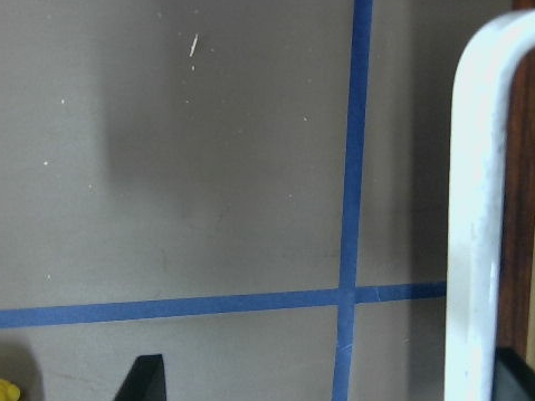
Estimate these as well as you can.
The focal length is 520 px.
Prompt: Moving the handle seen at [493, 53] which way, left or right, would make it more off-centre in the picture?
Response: right

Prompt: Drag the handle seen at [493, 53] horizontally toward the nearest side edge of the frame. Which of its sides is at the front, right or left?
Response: right

